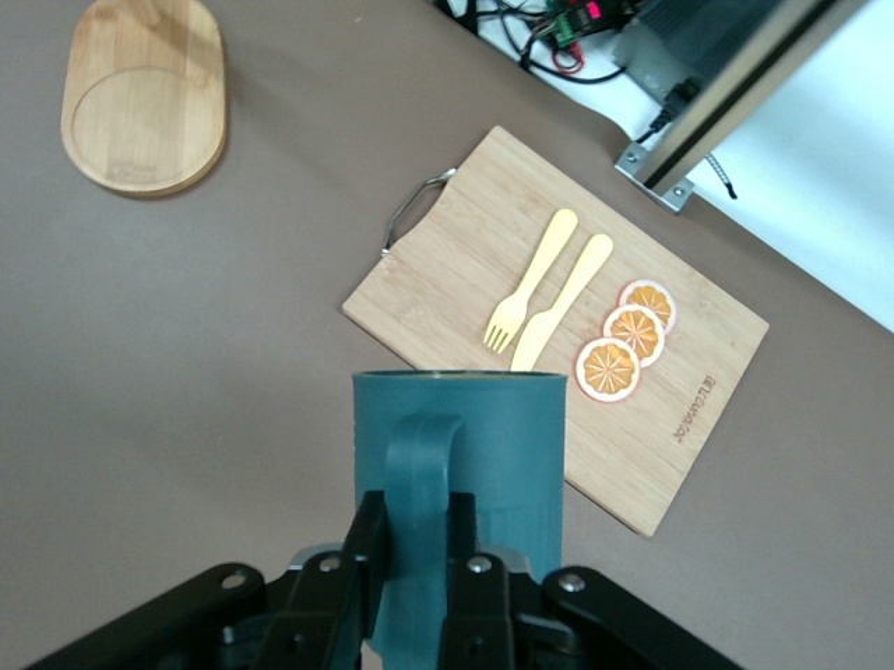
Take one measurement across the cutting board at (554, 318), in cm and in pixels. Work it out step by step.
Real span ≈ 32.3 cm
Endpoints: (422, 221), (709, 432)
Apparent span = √((709 - 422)² + (432 - 221)²) = 356 px
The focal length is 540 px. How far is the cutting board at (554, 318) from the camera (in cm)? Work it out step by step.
Distance from the camera = focal length · real span / apparent span = 540 · 32.3 / 356 = 49.0 cm
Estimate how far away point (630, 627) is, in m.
0.10
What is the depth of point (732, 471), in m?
0.49
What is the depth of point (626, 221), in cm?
52.2
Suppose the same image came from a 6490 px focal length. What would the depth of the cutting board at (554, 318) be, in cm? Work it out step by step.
Distance from the camera = focal length · real span / apparent span = 6490 · 32.3 / 356 = 588.8 cm
